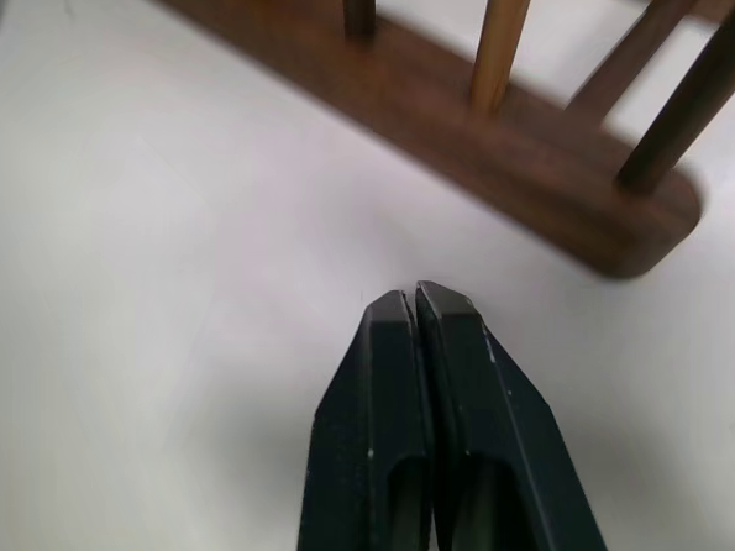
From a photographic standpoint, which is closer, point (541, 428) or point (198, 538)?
point (541, 428)

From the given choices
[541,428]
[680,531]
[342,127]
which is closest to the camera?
[541,428]

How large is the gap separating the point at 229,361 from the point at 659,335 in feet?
0.294

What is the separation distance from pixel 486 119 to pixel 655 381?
67 mm

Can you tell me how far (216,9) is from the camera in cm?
13.9

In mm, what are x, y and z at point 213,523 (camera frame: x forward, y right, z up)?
(88, -28, -45)

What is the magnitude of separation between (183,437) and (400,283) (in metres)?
0.054

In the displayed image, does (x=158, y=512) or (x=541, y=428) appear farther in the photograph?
(x=158, y=512)

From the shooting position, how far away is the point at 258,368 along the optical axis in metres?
0.101

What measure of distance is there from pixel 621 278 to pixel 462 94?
56mm

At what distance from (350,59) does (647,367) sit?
9.9cm

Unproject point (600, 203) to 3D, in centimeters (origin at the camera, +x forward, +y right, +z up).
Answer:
(10.3, 5.0, 1.5)

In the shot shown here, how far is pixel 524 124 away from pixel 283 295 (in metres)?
0.067

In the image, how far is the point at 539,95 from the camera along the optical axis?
0.113 metres

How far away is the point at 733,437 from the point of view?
0.308 feet

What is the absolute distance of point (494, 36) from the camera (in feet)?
0.305

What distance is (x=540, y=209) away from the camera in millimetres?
108

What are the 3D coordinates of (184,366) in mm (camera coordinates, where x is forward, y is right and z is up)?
(103, -38, -19)

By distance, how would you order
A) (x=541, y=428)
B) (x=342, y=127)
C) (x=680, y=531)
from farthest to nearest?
(x=342, y=127) → (x=680, y=531) → (x=541, y=428)

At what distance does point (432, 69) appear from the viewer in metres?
0.119

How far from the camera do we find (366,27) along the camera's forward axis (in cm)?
11.9

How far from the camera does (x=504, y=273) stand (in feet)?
0.349
